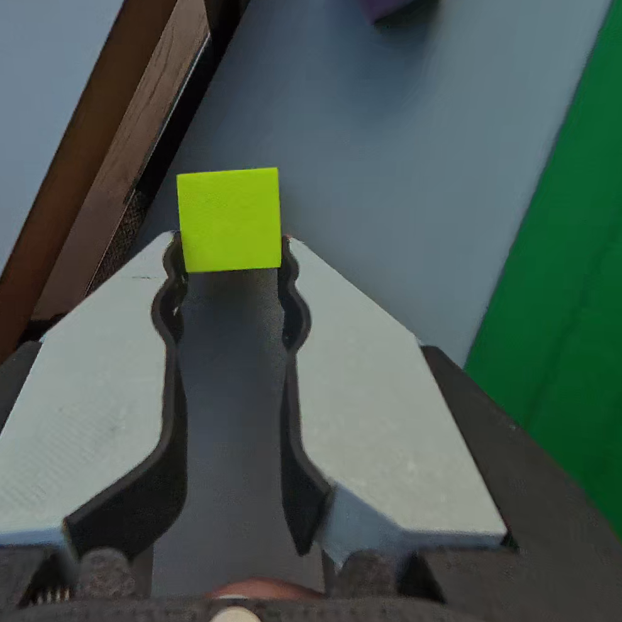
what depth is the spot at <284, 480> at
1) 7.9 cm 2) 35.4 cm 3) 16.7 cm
1)
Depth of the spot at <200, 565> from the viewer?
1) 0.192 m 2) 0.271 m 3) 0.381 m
1)
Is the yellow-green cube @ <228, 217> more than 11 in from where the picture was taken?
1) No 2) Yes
1)
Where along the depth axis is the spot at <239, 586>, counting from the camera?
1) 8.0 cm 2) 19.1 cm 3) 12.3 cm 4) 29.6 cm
2)
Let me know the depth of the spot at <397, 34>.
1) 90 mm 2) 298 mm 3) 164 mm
3)
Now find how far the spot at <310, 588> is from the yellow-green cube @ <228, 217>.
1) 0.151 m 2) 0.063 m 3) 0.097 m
1)
